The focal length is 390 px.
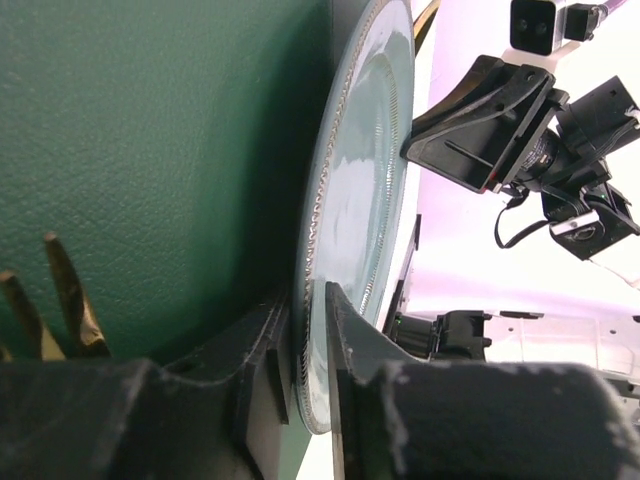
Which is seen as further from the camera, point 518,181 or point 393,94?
point 518,181

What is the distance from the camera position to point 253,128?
0.392 feet

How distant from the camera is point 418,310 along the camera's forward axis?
3.242ft

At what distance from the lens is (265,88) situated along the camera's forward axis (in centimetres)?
12.2

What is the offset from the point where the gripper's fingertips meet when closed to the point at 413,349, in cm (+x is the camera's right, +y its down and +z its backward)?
(14.5, 15.0, -46.6)

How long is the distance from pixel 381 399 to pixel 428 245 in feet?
2.872

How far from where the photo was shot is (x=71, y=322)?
0.069 meters

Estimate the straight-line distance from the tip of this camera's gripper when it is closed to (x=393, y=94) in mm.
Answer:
141

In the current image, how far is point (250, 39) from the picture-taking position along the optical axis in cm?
10.8

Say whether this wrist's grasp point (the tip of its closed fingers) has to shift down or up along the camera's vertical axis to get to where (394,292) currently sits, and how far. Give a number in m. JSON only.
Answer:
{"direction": "down", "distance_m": 0.065}

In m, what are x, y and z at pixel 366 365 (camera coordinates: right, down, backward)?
(0.008, 0.022, -0.071)

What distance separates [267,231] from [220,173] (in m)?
0.040

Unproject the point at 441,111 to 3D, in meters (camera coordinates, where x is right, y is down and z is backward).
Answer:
(0.091, -0.103, -0.302)

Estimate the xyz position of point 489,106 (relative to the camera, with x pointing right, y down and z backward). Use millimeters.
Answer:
(123, -102, -289)

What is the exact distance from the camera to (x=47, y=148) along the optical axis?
2.36 inches

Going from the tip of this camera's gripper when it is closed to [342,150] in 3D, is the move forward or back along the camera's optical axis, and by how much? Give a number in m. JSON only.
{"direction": "forward", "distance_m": 0.039}

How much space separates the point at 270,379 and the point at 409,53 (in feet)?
0.657

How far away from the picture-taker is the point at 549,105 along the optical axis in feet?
0.979

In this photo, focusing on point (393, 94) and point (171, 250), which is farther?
point (393, 94)

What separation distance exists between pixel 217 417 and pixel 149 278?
4.5 centimetres

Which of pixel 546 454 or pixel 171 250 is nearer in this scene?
pixel 546 454

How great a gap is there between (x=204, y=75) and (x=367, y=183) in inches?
6.37

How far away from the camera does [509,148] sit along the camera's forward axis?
0.309 meters

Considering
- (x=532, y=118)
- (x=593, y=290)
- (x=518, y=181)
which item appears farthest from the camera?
(x=593, y=290)

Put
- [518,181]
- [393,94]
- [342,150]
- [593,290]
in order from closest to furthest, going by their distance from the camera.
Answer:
[342,150]
[393,94]
[518,181]
[593,290]

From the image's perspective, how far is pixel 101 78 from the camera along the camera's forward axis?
2.63 inches

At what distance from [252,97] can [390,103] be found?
141 mm
